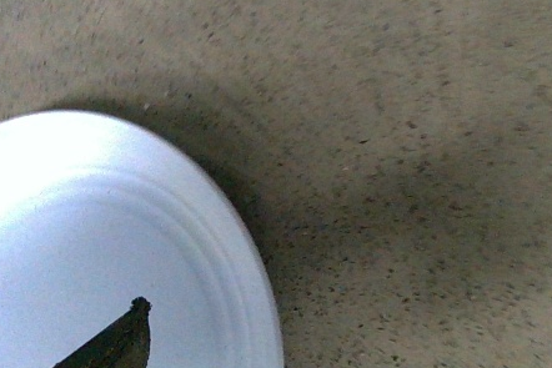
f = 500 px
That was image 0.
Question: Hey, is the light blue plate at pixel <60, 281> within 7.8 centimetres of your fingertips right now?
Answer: no

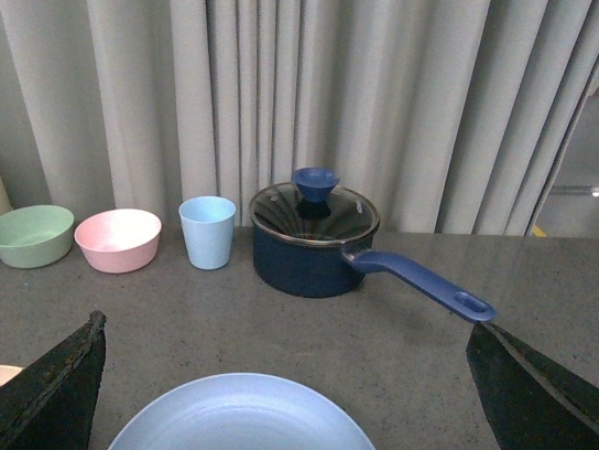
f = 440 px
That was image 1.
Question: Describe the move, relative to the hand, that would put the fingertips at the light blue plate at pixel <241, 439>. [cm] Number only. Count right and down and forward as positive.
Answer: -1.3, 27.0, 16.1

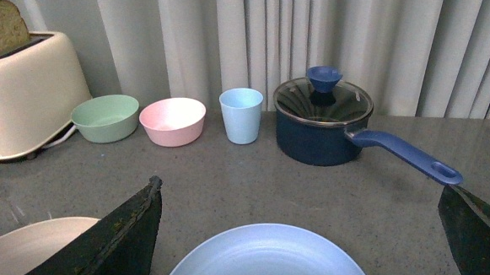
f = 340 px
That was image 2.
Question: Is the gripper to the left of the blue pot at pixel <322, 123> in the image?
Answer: yes

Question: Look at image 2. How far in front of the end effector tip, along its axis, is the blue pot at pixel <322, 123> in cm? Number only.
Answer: 35.5

